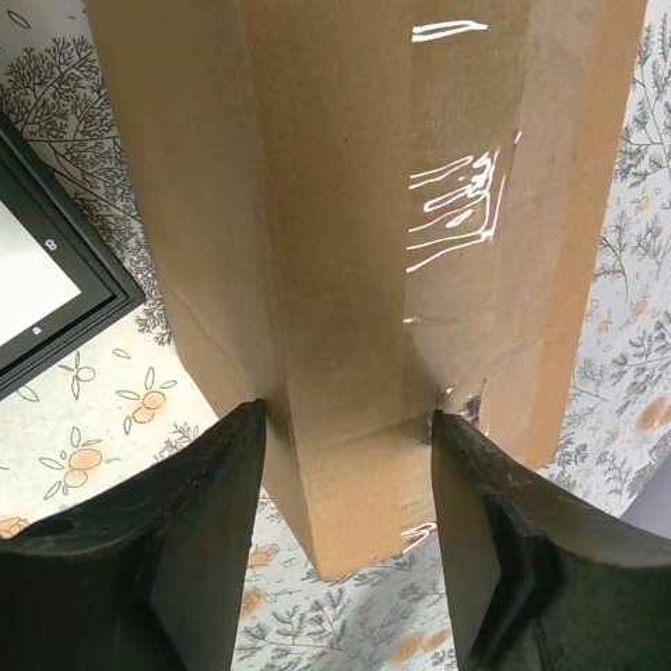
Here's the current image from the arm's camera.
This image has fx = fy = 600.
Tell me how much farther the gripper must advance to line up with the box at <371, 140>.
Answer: 1.0 cm
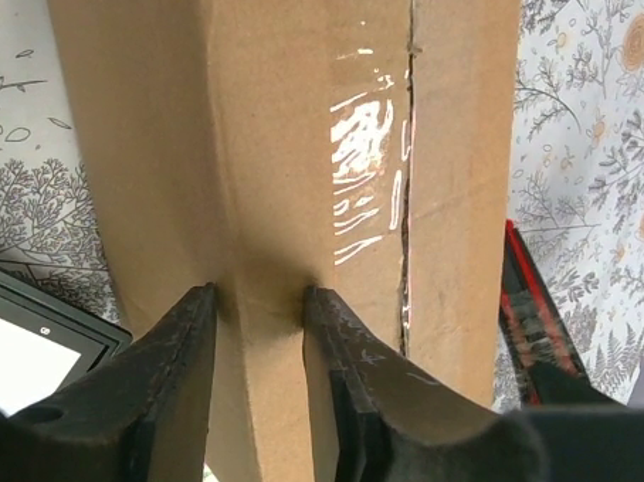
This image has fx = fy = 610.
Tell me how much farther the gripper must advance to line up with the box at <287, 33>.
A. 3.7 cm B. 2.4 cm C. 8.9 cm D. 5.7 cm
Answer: B
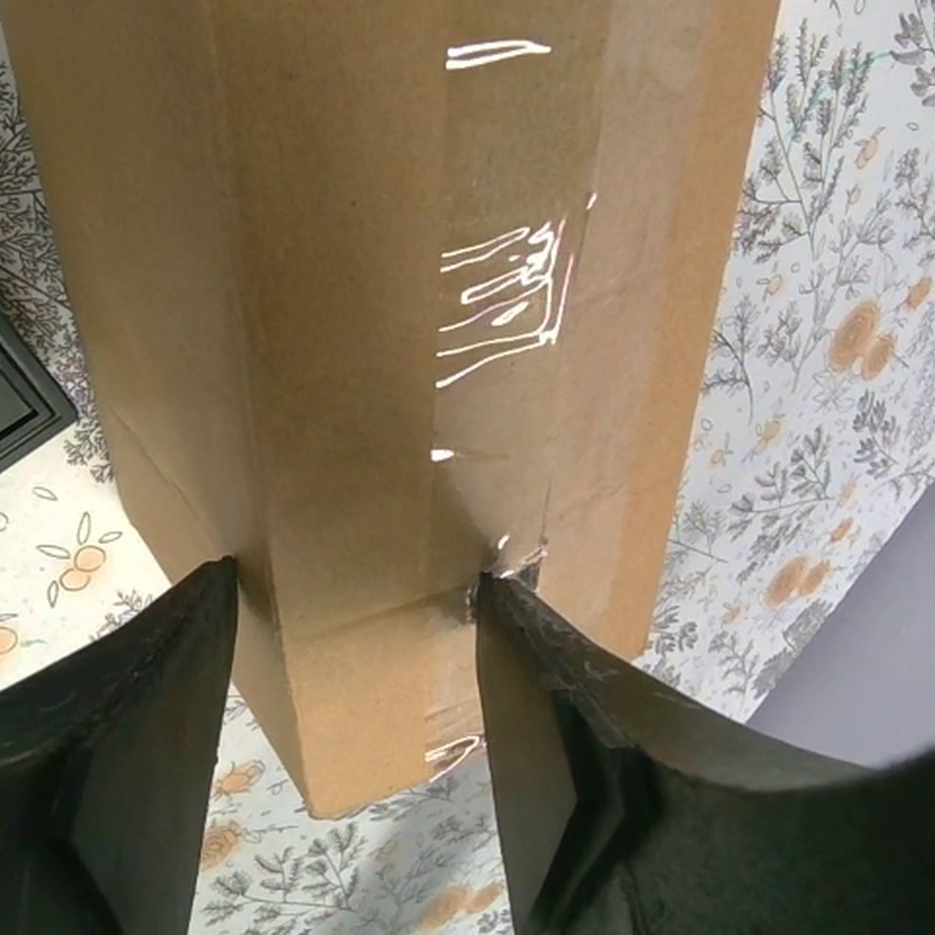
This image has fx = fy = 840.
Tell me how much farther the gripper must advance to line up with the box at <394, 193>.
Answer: 0.9 cm
